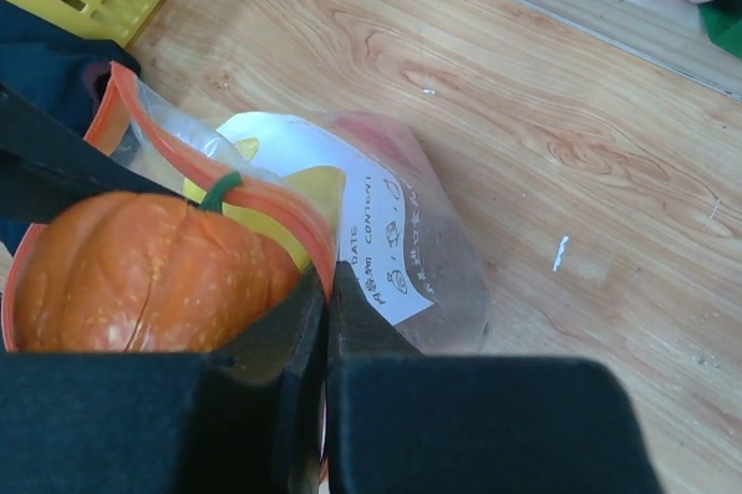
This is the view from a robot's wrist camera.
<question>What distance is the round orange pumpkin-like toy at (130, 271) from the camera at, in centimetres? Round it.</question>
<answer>In this image, the depth of the round orange pumpkin-like toy at (130, 271) is roughly 11 cm.</answer>
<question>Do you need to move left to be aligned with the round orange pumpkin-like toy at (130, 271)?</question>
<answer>yes</answer>
